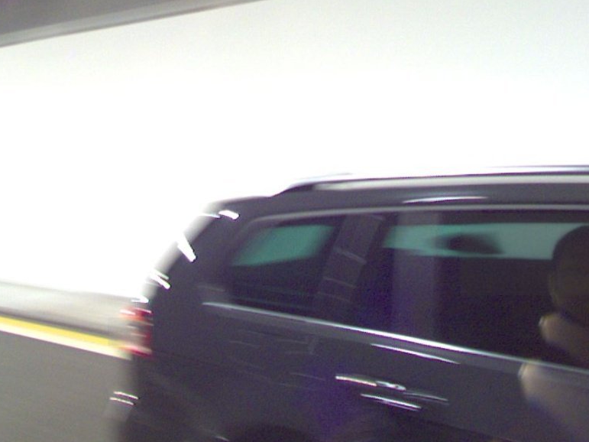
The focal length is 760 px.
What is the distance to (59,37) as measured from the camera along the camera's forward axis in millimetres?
8802

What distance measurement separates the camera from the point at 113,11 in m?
8.22

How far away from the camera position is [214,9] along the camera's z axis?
752 cm

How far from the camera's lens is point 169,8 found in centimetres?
781
